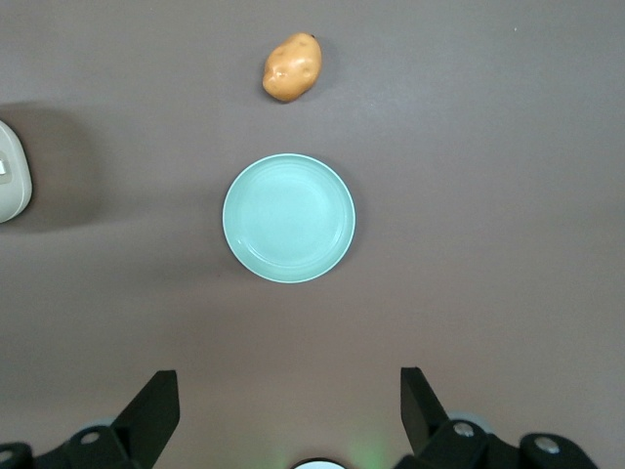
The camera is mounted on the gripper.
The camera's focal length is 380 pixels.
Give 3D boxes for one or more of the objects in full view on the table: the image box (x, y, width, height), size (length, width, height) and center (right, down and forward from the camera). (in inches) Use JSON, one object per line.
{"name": "turquoise plate", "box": [223, 153, 132, 130], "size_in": [7.6, 7.6, 0.7], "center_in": [-1.4, -0.9, 22.8]}

